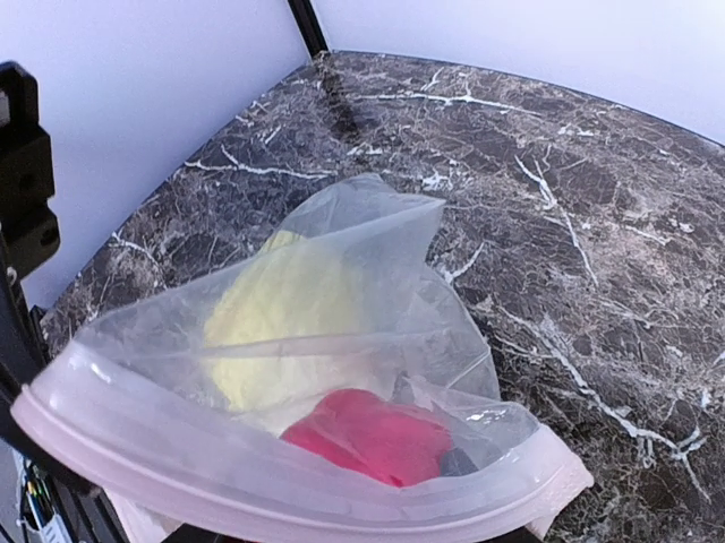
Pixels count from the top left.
The point at (x=632, y=367) vs the point at (x=546, y=35): is the first one nearer the camera? Reply YES or NO.
YES.
Figure out whether the point at (x=596, y=484) or the point at (x=198, y=158) is nearer the camera.
point at (x=596, y=484)
How far does the camera sit from the point at (x=588, y=74)? (in mm) A rough figure will do. Digits only.
406
How far into the scene is the point at (x=501, y=86), counting from the camera? (in mm) A rough figure will do. Digits only.
452
